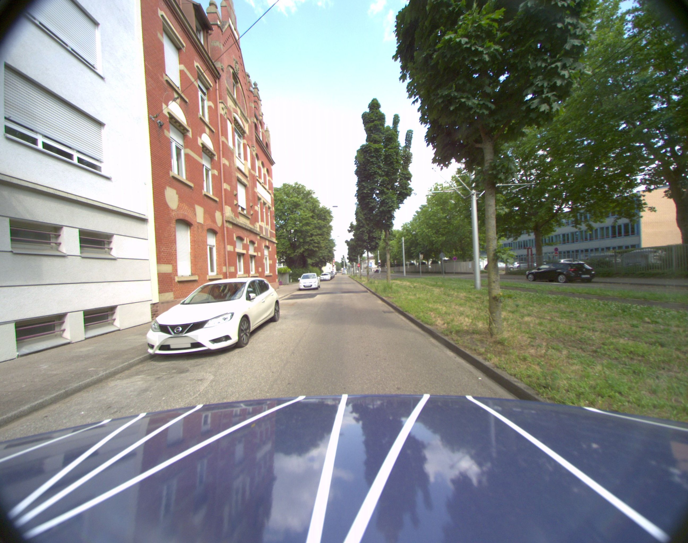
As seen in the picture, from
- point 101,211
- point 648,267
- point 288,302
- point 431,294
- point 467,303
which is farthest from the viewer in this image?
point 648,267

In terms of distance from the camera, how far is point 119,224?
23.6ft

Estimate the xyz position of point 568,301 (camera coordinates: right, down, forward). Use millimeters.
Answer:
(7678, 957, 8327)

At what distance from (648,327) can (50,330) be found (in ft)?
43.3

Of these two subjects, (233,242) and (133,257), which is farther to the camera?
(233,242)

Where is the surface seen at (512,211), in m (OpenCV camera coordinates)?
(17.45, -6.57, 25.26)

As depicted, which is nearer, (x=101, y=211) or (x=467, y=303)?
(x=101, y=211)

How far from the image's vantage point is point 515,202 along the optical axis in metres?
23.0

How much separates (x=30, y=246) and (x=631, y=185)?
32.2 m

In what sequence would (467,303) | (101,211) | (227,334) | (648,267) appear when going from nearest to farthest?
1. (227,334)
2. (101,211)
3. (467,303)
4. (648,267)

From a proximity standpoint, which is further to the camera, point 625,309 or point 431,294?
point 431,294

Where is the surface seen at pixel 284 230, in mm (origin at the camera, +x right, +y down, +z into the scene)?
(-10117, -7336, 40048)

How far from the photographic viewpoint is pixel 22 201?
5.01m

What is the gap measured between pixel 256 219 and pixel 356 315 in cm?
1322

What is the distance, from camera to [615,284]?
14.8 metres

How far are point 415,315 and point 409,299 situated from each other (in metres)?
4.23

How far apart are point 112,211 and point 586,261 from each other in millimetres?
29729

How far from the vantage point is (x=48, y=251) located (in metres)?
5.55

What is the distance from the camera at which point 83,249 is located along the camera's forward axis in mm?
6343

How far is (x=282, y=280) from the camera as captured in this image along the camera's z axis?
31.2 meters

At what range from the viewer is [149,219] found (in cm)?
829

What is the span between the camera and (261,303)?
664 centimetres

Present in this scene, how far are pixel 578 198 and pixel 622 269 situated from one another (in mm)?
8223
